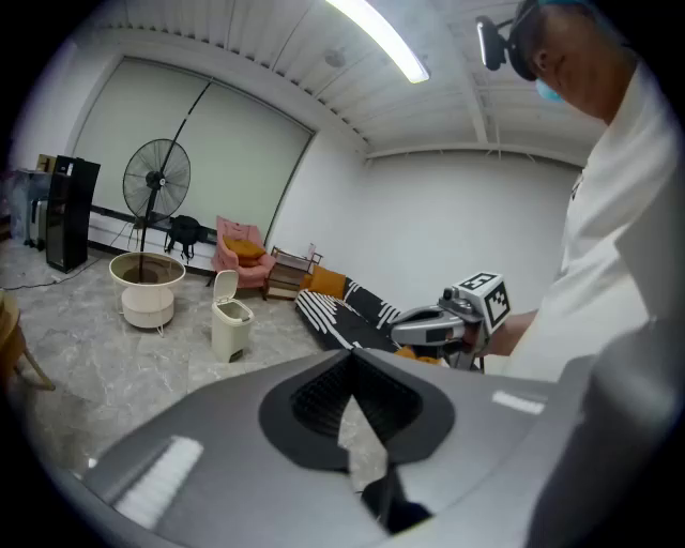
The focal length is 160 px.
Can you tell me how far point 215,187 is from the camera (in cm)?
162.5

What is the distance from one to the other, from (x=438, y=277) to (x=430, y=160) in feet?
5.146

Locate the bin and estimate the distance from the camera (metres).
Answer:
[231, 314], 1.061 metres

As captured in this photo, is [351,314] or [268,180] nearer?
[351,314]

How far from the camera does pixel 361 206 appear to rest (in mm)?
2484

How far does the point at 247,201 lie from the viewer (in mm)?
1958

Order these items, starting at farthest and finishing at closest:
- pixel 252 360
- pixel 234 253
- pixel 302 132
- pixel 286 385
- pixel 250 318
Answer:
pixel 302 132
pixel 234 253
pixel 252 360
pixel 250 318
pixel 286 385

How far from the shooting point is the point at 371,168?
2.492 meters

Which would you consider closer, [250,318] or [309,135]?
[250,318]

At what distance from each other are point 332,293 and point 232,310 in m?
1.256

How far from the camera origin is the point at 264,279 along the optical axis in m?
2.052

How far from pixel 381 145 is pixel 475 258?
7.739 ft

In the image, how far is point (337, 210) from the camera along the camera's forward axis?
2.588 meters

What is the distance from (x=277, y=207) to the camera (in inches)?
88.23

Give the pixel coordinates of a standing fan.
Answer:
(156, 181)

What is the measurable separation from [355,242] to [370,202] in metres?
0.664

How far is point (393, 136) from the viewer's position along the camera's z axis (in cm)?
194.9

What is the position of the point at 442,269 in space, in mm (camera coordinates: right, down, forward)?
(954, -33, 1478)

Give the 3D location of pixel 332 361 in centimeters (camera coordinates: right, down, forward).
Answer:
(-0.9, 5.2, 8.7)
